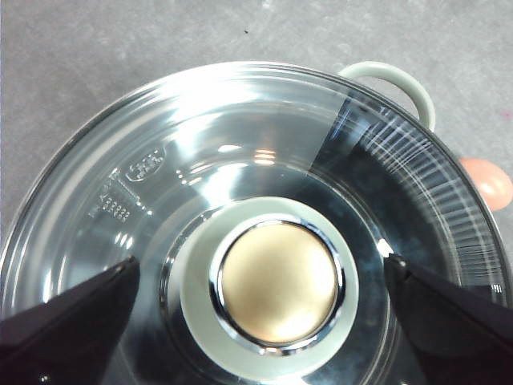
What translation, in cm, carries the fingertip point onto the pot handle? Express it along the camera axes: x forward, y left, z up.
=> (10.1, -8.5, 10.2)
Assuming camera axes x forward, y left, z up, what's the position vector of the small brown-orange oval egg with respect to the gripper fingertips, in cm?
=> (18.0, -19.8, 3.4)
Where does the lid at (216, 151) lie, in cm, relative to the point between the gripper's closed fingertips? Use camera axes x forward, y left, z up.
=> (10.0, 2.9, 5.3)
